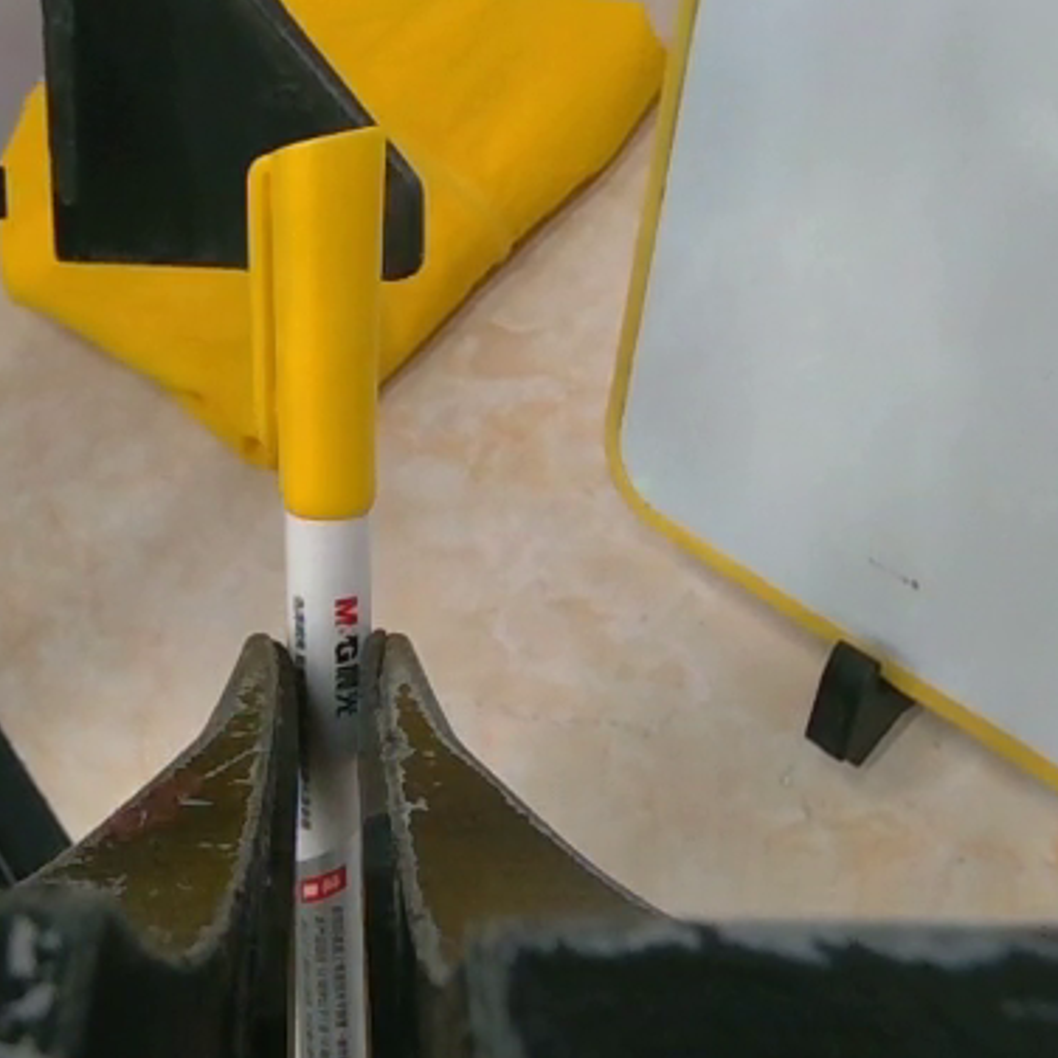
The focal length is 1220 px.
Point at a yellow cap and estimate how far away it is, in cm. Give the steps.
Pixel: (319, 175)
Edge pixels: (305, 516), (318, 139)
Span in the image = sqrt((318 - 305)^2 + (516 - 139)^2) = 377 px
Physical span ≈ 4.0 cm
Distance = focal length * physical span / span in the image = 1220 * 4.0 / 377 = 12.9 cm
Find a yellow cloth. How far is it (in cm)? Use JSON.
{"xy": [502, 66], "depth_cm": 50.9}
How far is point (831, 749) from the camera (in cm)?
32.6
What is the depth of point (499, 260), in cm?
49.5
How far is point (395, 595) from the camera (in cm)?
43.4
